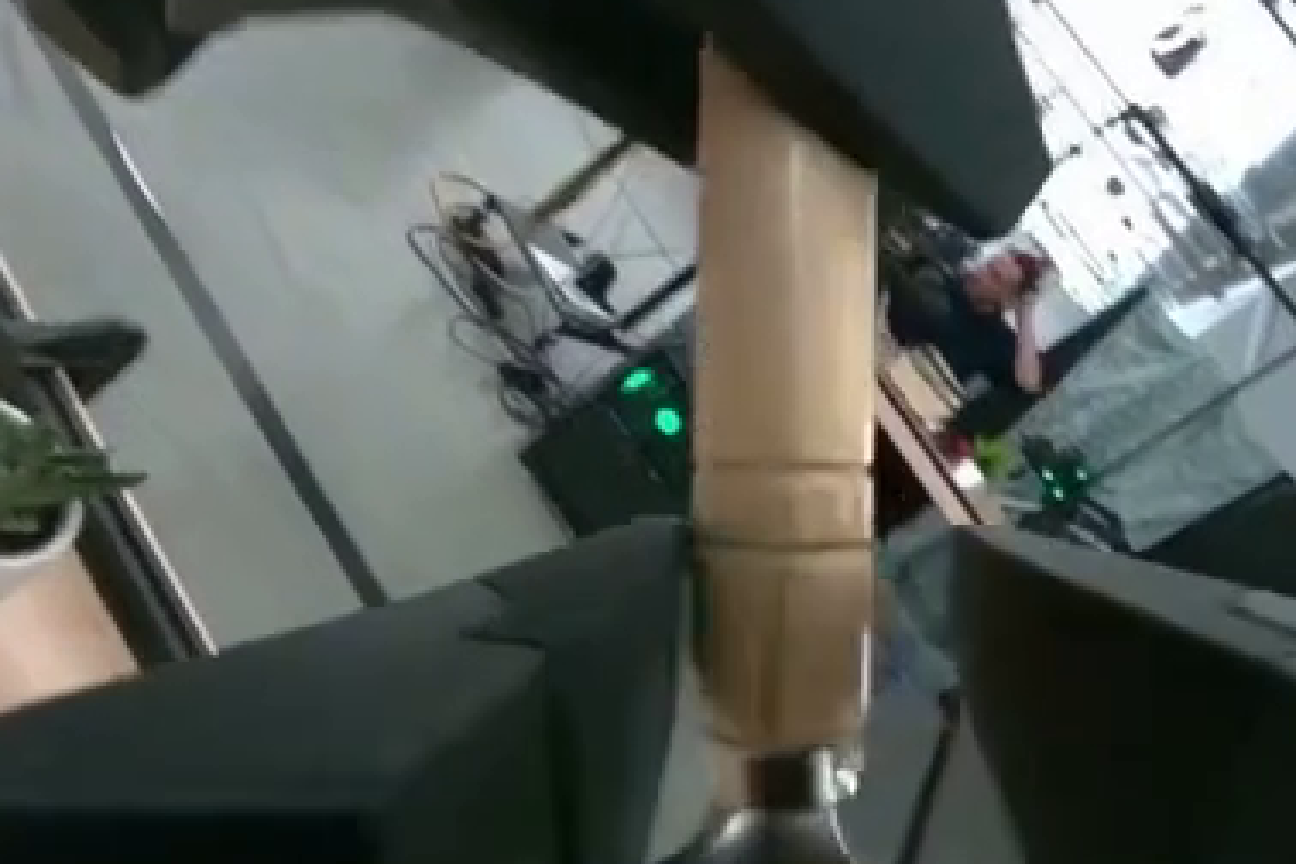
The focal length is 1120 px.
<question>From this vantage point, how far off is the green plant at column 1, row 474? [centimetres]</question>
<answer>39.7 cm</answer>
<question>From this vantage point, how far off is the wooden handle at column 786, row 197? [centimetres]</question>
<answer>10.2 cm</answer>
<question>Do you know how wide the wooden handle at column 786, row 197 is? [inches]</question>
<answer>0.6 in</answer>
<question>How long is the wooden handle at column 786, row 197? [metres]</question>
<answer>0.058 m</answer>
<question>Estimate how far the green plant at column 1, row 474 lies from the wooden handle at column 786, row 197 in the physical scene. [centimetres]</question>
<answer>39.8 cm</answer>
